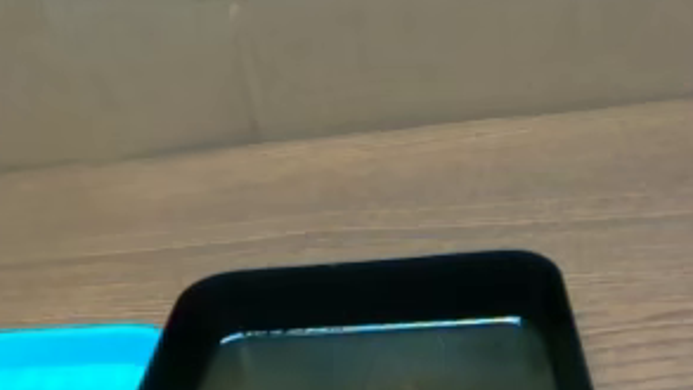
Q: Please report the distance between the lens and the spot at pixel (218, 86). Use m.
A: 0.637
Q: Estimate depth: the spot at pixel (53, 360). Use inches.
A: 16.5
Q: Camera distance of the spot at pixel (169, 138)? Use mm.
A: 663
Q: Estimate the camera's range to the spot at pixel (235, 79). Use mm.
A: 633
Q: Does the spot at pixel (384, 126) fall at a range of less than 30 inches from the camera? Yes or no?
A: yes
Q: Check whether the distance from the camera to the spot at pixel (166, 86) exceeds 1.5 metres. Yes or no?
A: no
